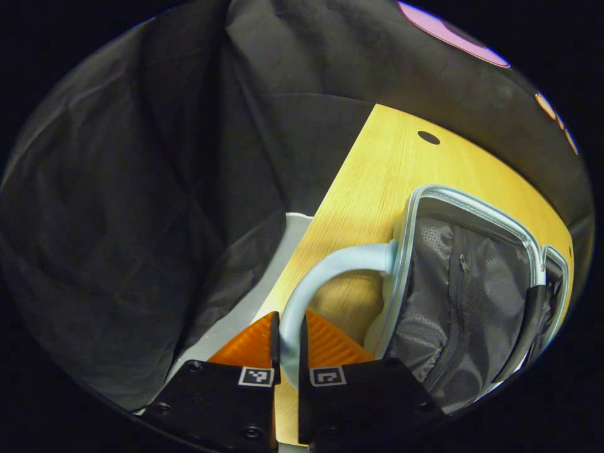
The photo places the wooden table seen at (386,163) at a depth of 0.278 metres.
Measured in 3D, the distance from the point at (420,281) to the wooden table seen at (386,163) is 0.206 metres.
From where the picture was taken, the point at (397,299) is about 0.110 metres away.
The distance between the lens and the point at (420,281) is 0.158 metres.
